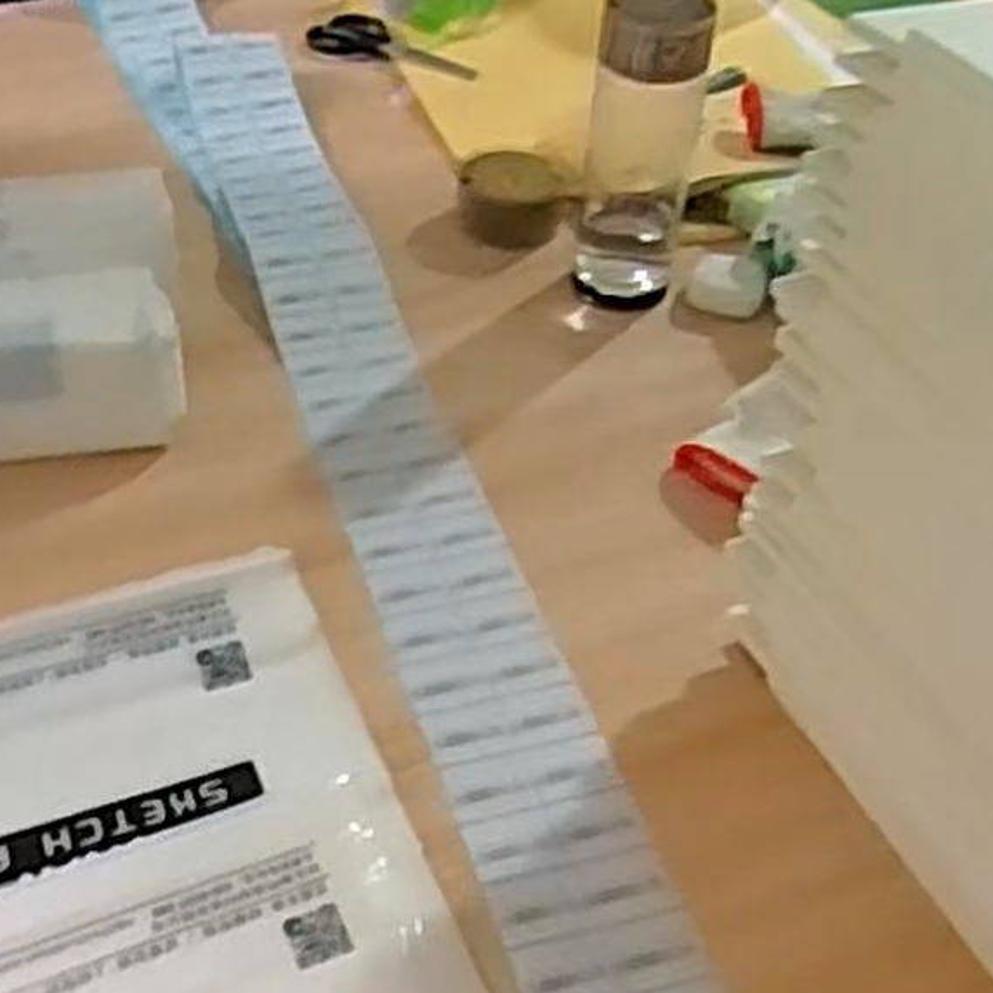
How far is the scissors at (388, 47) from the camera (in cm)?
113.9
